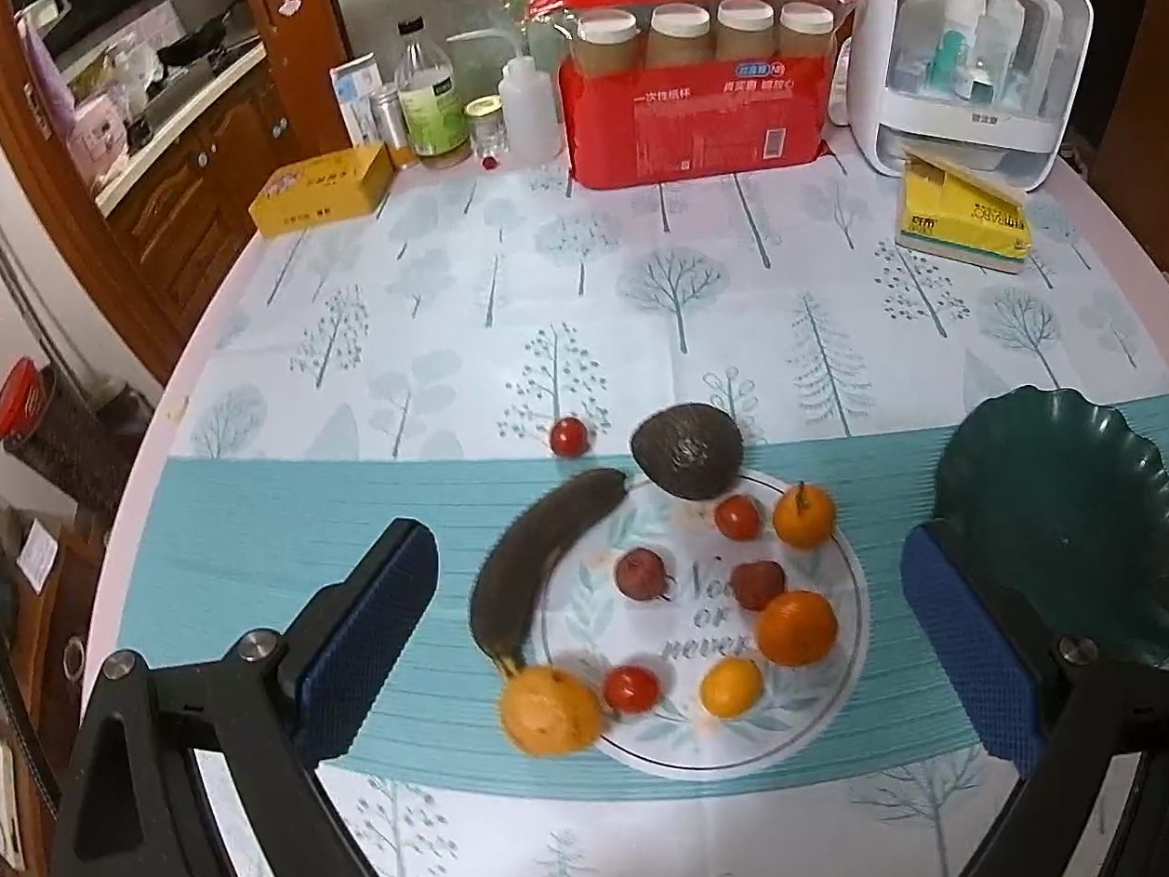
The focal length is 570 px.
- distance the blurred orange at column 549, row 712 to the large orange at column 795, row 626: 134 mm
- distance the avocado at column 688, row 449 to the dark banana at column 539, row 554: 108 mm
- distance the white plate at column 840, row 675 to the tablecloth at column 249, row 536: 431 mm
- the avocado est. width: 62 mm
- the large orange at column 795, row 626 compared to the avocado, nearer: The large orange
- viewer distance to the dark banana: 319 mm
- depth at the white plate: 286 mm
